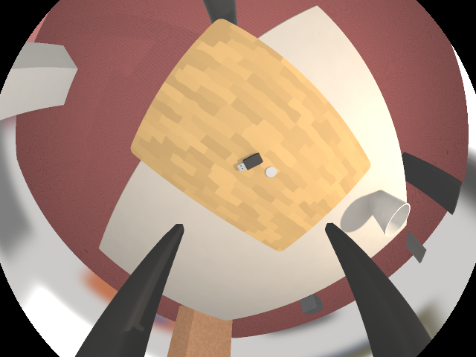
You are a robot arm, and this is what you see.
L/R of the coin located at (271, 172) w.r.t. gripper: right
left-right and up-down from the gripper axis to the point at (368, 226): 14.1 inches right and 7.5 inches down
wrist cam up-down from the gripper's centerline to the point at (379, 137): 2.1 inches up
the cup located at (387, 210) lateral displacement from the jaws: 12.0 inches right
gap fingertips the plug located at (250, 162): 7.0 inches
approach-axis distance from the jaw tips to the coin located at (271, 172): 7.2 inches
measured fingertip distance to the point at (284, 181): 8.0 inches
